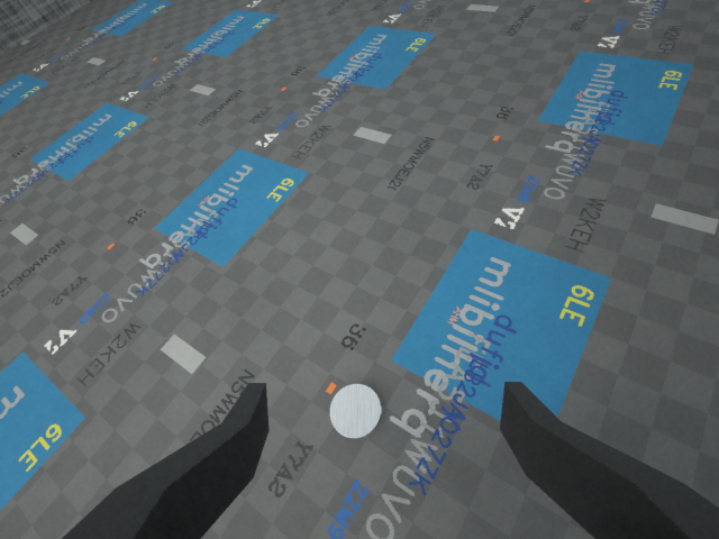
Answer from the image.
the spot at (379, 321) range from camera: 181 millimeters
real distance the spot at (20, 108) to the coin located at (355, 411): 458 millimeters
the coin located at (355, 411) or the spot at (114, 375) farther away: the spot at (114, 375)
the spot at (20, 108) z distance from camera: 382 millimeters
